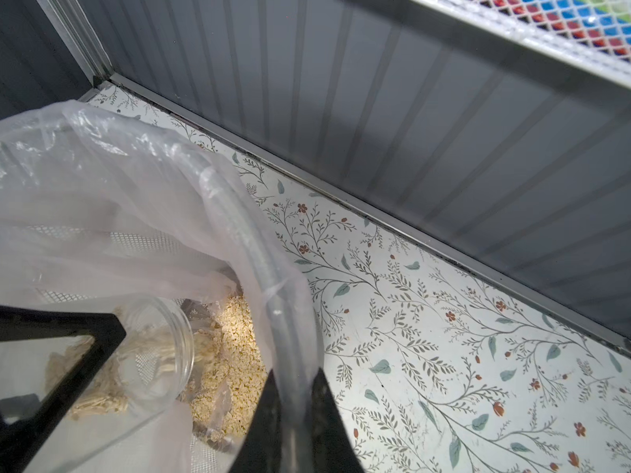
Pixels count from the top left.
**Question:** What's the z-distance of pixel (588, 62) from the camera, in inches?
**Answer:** 6 inches.

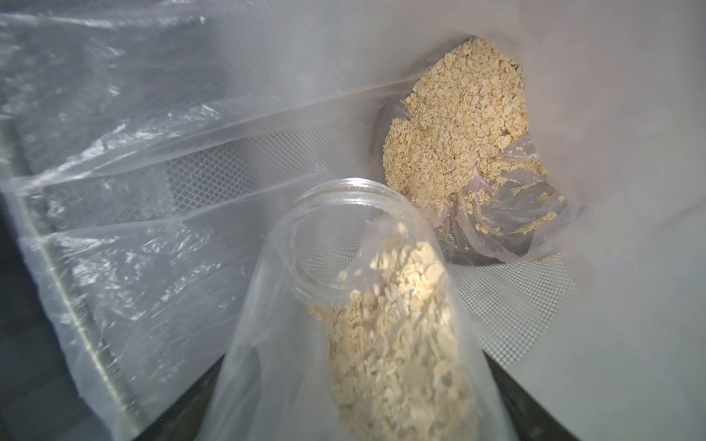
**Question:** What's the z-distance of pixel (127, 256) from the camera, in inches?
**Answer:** 4 inches.

